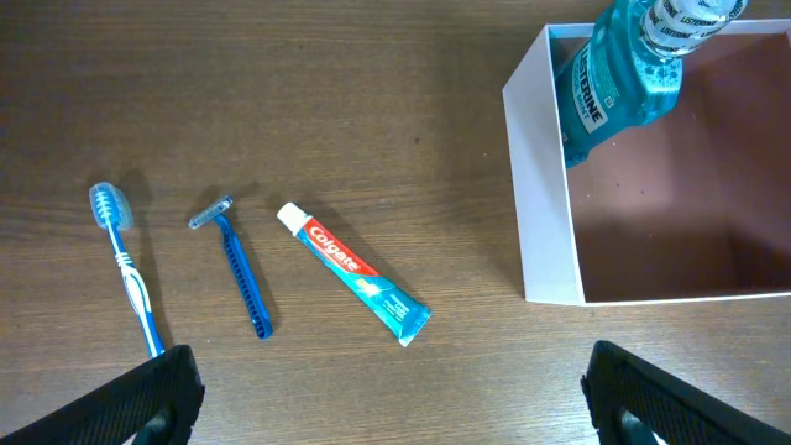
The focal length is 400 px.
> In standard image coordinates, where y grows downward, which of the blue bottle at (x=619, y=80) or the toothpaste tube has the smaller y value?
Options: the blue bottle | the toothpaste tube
the blue bottle
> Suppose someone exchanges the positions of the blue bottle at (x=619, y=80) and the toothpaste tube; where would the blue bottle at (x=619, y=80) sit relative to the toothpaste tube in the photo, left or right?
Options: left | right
left
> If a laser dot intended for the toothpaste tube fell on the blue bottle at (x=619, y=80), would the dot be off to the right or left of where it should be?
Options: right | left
right
